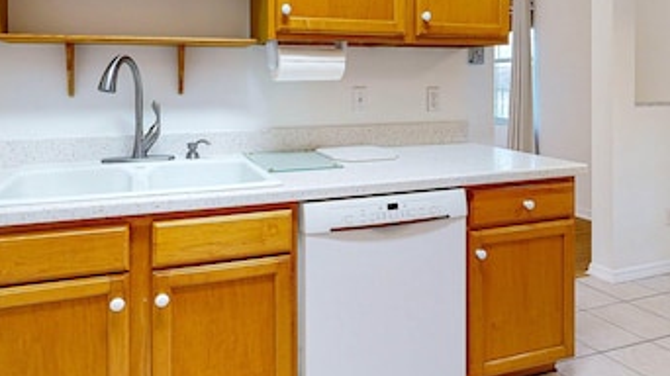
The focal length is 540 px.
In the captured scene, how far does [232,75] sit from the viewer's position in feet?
6.86

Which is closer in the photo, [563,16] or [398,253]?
[398,253]

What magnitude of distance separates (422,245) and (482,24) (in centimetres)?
99

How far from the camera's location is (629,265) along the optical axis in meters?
3.40

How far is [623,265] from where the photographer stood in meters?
3.38

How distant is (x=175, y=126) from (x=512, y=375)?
1.58 meters

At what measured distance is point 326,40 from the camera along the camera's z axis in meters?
1.96

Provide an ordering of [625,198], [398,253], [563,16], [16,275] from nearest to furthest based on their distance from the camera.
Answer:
[16,275] < [398,253] < [625,198] < [563,16]

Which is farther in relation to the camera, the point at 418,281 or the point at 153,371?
the point at 418,281

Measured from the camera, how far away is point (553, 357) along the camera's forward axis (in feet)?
6.92

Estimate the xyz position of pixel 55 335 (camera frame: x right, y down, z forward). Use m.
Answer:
(-0.72, 0.38, 1.33)

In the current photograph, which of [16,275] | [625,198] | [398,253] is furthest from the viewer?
[625,198]

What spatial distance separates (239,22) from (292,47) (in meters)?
0.29

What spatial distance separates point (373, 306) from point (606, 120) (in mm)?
2221

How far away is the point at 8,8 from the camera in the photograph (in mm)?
1714

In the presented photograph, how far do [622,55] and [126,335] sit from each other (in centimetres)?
304

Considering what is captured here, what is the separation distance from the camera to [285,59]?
76.9 inches

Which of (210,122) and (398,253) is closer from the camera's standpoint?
(398,253)

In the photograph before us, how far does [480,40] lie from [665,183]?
6.41 ft

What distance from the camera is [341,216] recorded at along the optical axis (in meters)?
1.61

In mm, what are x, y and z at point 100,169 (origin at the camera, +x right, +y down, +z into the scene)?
(-815, -65, 1779)

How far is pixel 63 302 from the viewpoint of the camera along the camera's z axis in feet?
4.35

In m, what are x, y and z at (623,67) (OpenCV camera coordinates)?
(1.62, -0.70, 3.21)
